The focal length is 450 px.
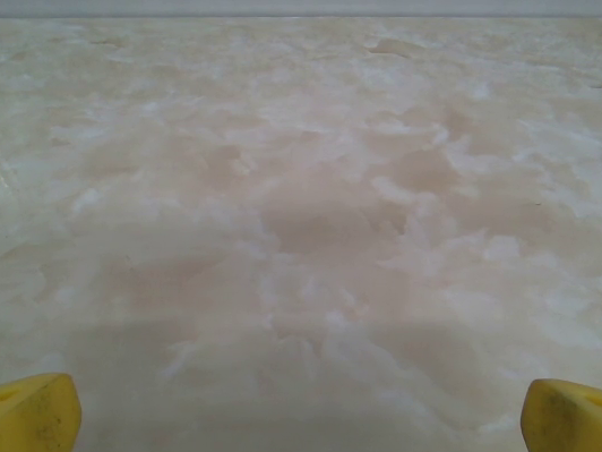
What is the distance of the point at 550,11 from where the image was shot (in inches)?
15.88

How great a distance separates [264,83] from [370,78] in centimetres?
7.4

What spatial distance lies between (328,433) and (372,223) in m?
0.102

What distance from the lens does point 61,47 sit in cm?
33.4

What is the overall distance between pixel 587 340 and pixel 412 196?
0.101 m

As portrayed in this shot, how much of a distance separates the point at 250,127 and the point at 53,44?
18.7cm

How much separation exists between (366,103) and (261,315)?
169mm

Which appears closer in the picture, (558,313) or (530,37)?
(558,313)

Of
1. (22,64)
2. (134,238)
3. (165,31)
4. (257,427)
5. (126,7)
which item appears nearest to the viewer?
(257,427)

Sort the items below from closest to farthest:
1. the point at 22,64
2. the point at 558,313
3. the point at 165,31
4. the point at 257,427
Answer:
the point at 257,427 → the point at 558,313 → the point at 22,64 → the point at 165,31

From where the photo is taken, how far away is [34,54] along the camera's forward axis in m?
0.324

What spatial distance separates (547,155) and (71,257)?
26.0 centimetres

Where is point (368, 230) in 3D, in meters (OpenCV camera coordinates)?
(0.032, 0.002, 0.215)

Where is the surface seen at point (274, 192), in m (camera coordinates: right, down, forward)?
(-0.014, -0.017, 0.232)

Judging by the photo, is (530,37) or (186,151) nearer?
(186,151)

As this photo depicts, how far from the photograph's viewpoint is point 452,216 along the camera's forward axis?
0.733 feet

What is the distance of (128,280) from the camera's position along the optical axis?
0.629 ft

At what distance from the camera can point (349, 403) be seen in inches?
6.22

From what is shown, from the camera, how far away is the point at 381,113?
283 mm

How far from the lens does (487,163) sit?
0.253 meters

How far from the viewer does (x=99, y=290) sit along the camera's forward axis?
188 millimetres

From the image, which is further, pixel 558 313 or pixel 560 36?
pixel 560 36

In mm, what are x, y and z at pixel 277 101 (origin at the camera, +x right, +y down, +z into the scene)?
(-15, -80, 290)
